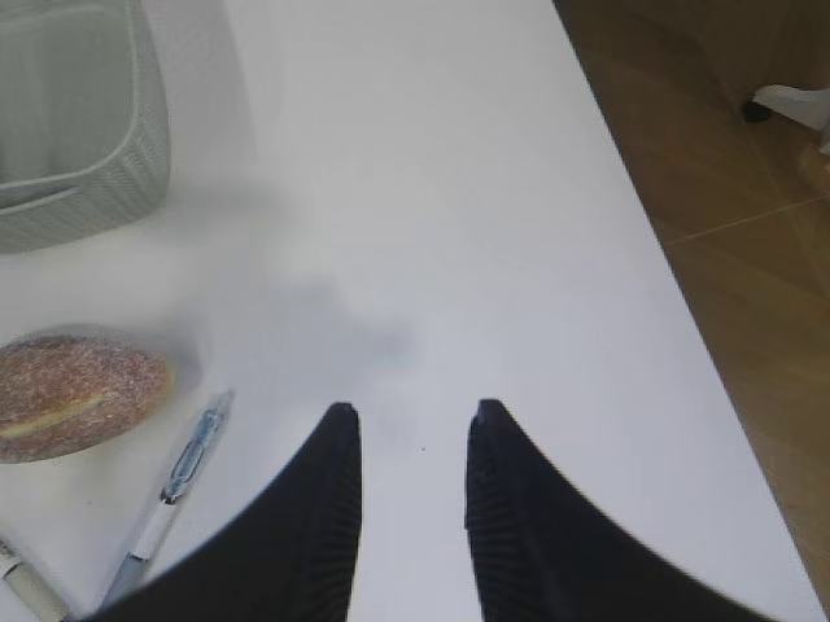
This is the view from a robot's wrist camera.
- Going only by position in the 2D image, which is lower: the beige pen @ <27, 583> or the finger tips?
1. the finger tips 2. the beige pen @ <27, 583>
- 2. the beige pen @ <27, 583>
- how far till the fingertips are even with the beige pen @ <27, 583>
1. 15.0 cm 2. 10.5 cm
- 1. 15.0 cm
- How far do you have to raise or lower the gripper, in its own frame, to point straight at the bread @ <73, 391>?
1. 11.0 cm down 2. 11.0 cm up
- 1. 11.0 cm down
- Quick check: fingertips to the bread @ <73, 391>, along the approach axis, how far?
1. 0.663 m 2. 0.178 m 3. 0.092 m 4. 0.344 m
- 2. 0.178 m
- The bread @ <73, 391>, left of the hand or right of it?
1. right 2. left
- 2. left
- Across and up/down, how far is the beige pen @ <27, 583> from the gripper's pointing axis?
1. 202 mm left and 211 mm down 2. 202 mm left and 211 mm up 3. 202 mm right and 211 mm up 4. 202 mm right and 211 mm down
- 1. 202 mm left and 211 mm down
